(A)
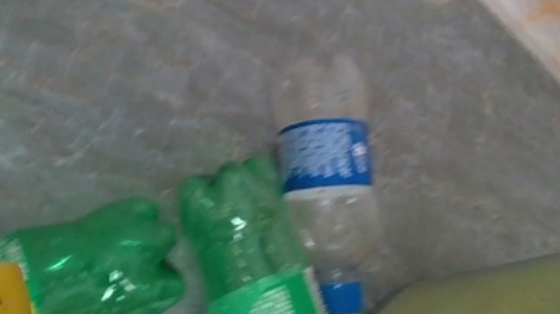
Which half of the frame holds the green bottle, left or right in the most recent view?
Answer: Left
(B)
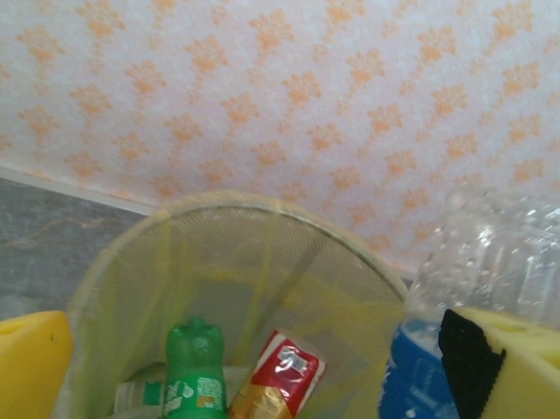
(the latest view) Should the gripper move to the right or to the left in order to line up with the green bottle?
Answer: Left
